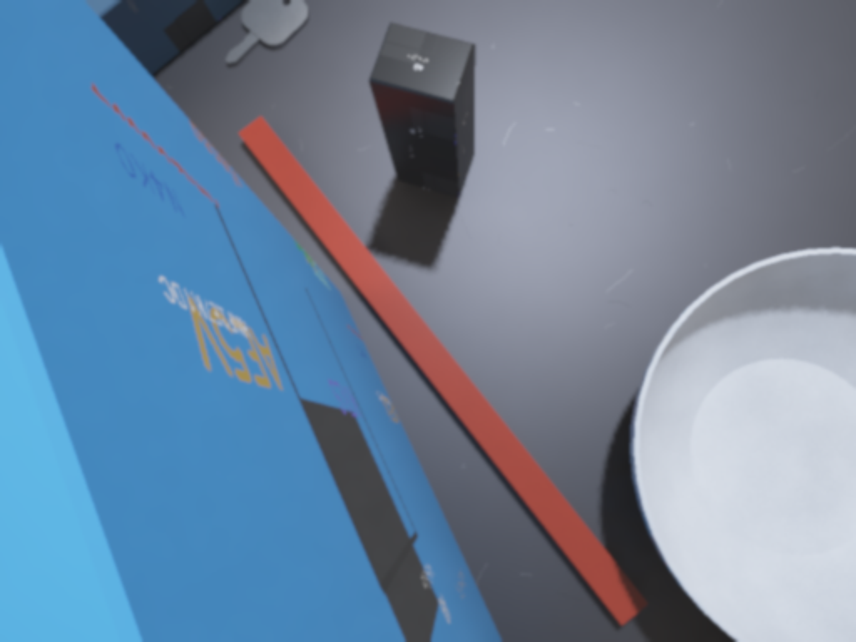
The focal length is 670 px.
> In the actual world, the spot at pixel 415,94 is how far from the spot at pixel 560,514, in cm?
around 16.3cm
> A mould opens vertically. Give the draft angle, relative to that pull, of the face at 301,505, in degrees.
around 0°
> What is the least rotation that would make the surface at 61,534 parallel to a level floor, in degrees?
around 0°
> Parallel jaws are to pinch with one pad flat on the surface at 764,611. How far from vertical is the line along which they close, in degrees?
around 50°
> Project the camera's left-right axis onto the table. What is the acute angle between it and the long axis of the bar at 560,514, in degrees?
around 52°
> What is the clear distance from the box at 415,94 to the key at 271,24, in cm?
around 7.6cm
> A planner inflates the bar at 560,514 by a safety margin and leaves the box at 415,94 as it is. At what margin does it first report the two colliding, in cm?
around 3.0cm
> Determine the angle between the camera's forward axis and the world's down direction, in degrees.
around 11°
